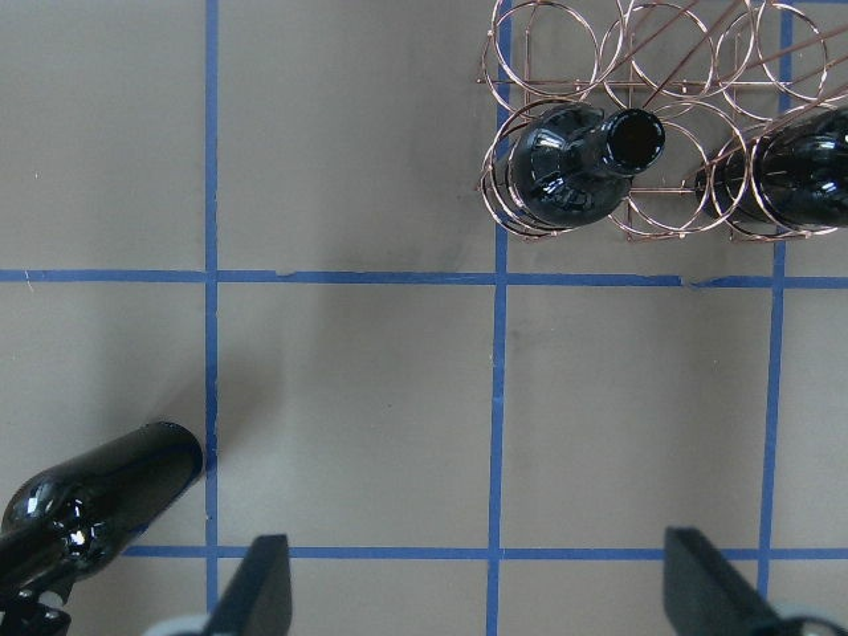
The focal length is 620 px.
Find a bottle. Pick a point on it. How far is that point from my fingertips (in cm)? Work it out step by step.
Where the fingertips would meet: at (471, 540), depth ≈ 16.0 cm
Bottle: at (563, 178), depth ≈ 33.7 cm
Ahead = object depth - fingertip depth = 33.7 - 16.0 = 17.7 cm
Right of the fingertips ≈ 6.3 cm
Down from the fingertips ≈ -13.4 cm
Distance = sqrt(ahead^2 + right^2 + down^2) = sqrt(17.7^2 + 6.3^2 + (-13.4)^2) = 23.1 cm
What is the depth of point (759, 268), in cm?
52.3
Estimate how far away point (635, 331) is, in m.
0.524
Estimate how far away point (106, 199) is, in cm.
51.4
